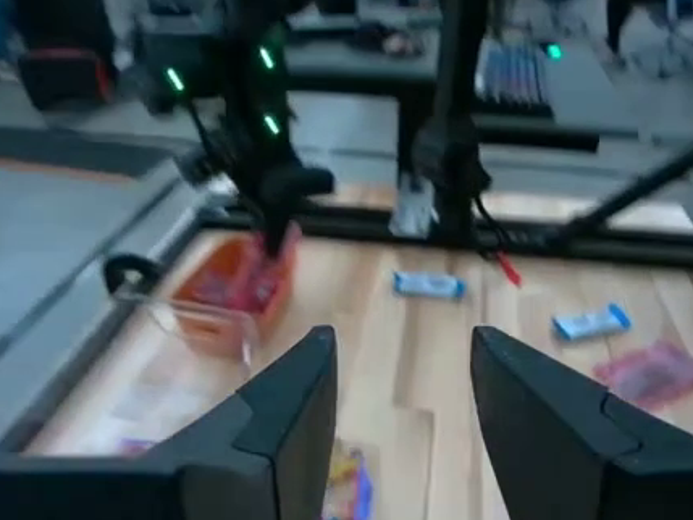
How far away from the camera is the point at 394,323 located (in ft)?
1.985

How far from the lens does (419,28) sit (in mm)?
1091

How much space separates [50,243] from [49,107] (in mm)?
1962

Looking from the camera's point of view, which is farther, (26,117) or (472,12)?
(26,117)

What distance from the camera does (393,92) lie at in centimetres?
97.0

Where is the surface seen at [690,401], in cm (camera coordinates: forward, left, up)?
(49.9, -33.6, -13.8)

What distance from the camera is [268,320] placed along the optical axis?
1.899 feet

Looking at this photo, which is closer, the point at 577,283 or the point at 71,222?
the point at 577,283

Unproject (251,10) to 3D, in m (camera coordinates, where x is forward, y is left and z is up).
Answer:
(0.427, 0.078, 0.204)

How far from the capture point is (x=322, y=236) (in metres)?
0.760

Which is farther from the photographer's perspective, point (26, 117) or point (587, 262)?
point (26, 117)

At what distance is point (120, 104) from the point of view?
3981 millimetres

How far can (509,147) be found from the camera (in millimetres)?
971

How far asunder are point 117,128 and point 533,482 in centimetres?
396.7

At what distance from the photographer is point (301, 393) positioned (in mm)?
74

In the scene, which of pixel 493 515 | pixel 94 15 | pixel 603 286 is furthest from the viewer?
pixel 94 15

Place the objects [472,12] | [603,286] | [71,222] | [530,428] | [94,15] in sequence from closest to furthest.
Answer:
[530,428], [472,12], [603,286], [71,222], [94,15]

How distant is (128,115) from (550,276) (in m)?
3.768

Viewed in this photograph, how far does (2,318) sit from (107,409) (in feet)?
6.007

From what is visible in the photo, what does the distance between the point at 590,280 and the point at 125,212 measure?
246.0cm

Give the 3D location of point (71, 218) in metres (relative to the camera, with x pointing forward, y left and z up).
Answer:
(2.618, 1.363, 0.205)

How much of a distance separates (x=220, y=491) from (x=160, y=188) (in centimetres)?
301.5

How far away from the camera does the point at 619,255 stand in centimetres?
68.2
